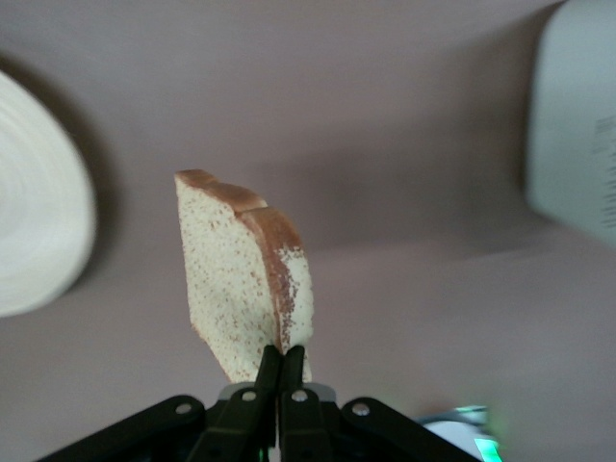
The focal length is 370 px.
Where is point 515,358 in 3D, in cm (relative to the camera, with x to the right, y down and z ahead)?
(33.0, 20.3, 59.5)

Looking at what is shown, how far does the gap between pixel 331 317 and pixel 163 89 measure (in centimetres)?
35.1

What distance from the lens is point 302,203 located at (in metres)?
0.453

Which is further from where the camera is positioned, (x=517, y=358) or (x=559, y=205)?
(x=517, y=358)

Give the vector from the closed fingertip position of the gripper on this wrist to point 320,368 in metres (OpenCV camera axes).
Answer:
(0.025, 0.143, 0.392)

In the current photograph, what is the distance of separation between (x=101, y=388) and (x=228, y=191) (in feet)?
1.609

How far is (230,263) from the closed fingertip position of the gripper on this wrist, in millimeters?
54

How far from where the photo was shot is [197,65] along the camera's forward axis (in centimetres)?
38.2

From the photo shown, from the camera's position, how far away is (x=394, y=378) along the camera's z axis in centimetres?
58.2

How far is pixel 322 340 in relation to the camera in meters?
0.536

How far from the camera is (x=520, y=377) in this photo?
2.016 feet

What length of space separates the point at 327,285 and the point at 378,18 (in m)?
0.320

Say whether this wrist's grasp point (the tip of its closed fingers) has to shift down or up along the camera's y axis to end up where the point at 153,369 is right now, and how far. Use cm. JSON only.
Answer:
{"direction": "down", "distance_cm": 13.2}

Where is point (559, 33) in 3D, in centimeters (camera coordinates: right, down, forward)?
(25.2, -20.2, 37.4)

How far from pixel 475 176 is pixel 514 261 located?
148 millimetres

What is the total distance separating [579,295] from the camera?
560 mm

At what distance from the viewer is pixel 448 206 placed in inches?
18.78

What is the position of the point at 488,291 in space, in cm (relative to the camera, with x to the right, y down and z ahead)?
(25.8, 8.5, 53.7)

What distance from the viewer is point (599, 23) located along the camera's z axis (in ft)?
1.084

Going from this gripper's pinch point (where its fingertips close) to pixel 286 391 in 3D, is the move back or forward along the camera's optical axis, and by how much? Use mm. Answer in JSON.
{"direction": "back", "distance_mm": 43}

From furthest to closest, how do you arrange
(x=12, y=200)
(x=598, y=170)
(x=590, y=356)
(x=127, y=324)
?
1. (x=590, y=356)
2. (x=127, y=324)
3. (x=12, y=200)
4. (x=598, y=170)

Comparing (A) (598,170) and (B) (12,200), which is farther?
(B) (12,200)

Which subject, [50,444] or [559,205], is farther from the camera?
[50,444]

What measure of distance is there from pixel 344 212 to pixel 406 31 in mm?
210

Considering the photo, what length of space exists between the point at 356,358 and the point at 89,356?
1.230ft

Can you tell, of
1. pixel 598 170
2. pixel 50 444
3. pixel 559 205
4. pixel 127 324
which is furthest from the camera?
pixel 50 444

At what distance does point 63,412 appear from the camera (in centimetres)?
53.3
